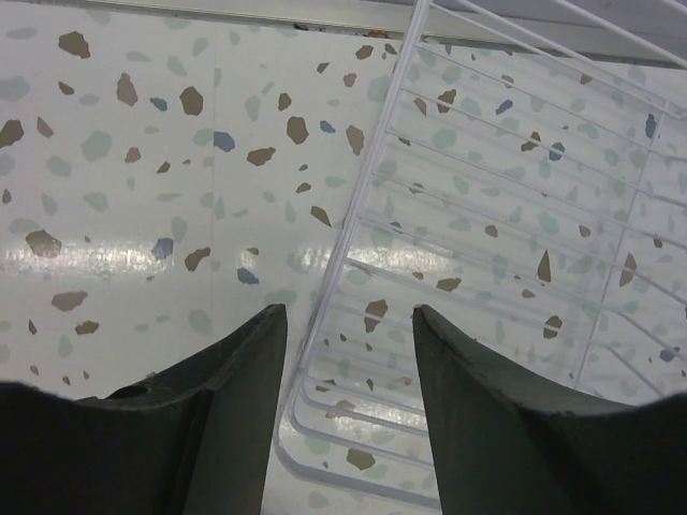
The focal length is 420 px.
**Question:** For the surface at x=38, y=199 and the surface at x=643, y=343, which is farther from the camera? Reply in plain English.
**Answer:** The surface at x=643, y=343 is farther.

**Question:** Out of the surface at x=624, y=336 and the surface at x=281, y=173, which one is the farther away? Reply in plain English.
**Answer:** That's the surface at x=624, y=336.

**Question:** Guess how far the surface at x=630, y=135 is from the lens. [mm] Reply in plain English.
**Answer:** Estimated at 336 mm.

**Question:** Estimate how far from the lens the surface at x=402, y=388 is. [mm] Reply in plain English.
**Answer:** 304 mm or so.

**Question:** In three-dimensional space, how far apart are the surface at x=281, y=173 and the surface at x=378, y=263 in mm? Reply in plain English.
**Answer:** That's roughly 91 mm.

**Question:** What's the range from the camera to the surface at x=378, y=263 in mm? Reply in plain English.
**Answer:** The surface at x=378, y=263 sits about 301 mm away.

